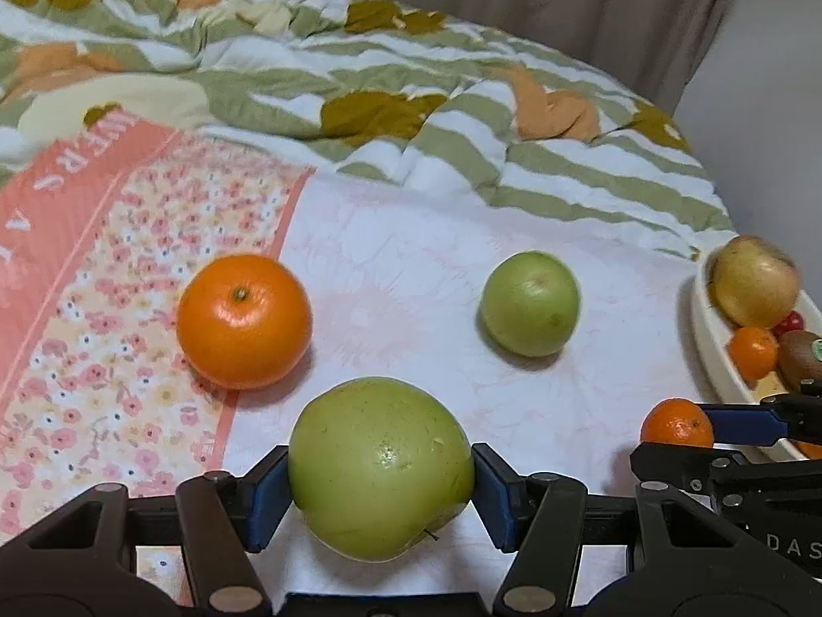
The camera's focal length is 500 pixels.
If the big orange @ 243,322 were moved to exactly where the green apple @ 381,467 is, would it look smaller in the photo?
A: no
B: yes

A: no

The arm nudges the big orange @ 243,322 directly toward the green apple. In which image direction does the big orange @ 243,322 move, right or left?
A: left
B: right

B: right

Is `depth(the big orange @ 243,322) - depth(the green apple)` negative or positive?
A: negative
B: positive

B: positive

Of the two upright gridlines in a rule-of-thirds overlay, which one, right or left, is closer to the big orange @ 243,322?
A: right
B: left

B: left

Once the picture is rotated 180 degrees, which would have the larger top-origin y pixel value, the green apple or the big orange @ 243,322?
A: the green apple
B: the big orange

B: the big orange

